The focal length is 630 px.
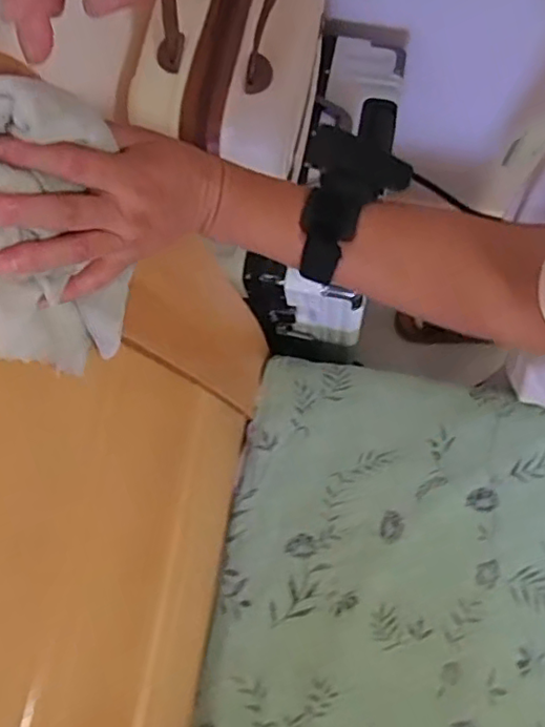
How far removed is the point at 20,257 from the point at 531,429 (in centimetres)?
72.1

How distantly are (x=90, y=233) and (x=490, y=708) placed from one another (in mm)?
766

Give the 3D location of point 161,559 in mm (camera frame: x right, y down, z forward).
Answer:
(-101, 178, 601)

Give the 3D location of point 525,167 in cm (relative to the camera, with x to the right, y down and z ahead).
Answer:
(46.4, -35.9, 111.7)

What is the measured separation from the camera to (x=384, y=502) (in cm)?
85.6

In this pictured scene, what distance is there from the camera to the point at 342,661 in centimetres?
82.7

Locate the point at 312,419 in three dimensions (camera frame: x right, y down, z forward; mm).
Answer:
(57, 77, 890)

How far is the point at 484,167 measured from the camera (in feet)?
4.017

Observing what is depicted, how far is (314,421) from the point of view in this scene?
0.889 m

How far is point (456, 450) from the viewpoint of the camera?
33.88 inches

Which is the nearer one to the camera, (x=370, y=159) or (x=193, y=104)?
(x=193, y=104)

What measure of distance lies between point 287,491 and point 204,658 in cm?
22.4

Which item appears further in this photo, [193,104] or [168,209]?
[193,104]

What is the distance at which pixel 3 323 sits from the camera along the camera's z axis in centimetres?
34.7

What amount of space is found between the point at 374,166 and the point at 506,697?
2.335 feet

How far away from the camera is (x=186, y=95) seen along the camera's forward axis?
1.858 ft

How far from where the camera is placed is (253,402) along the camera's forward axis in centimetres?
91.0

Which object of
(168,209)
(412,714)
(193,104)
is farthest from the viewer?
(412,714)

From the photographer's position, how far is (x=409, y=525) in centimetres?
84.6

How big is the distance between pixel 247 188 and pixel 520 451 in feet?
1.988

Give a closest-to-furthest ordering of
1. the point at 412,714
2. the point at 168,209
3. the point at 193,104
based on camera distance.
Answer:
the point at 168,209, the point at 193,104, the point at 412,714

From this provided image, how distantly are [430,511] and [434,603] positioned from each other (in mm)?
115

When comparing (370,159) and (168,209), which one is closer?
(168,209)
